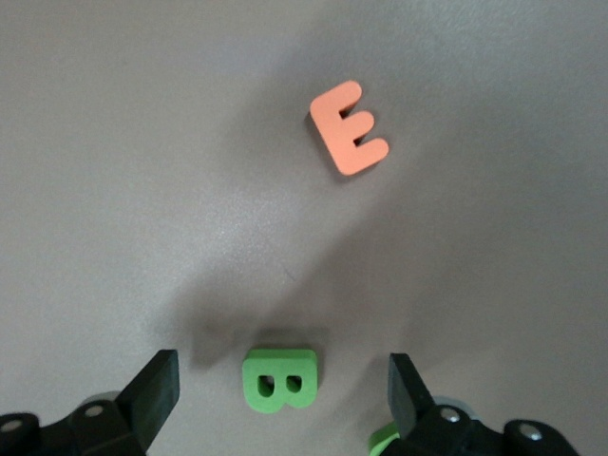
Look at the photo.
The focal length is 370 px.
Q: Based on this photo, what's the distance between the surface at (458,267) and the surface at (156,348) (centimetres)?
A: about 13.3 centimetres
Q: How far from the camera would you say the surface at (11,172) is (centimetres)?
A: about 15.4 centimetres
Q: How far would I have to move to get from the surface at (11,172) to the surface at (115,167) in a straight line (centimetres)?
A: about 4.5 centimetres
Q: How far apart, point to point, are the surface at (66,115) and the surface at (26,206) (centimetres)?
A: about 4.3 centimetres
Q: For this image, determine the depth of the surface at (26,206). Give it in centimetres.
A: about 15.6 centimetres
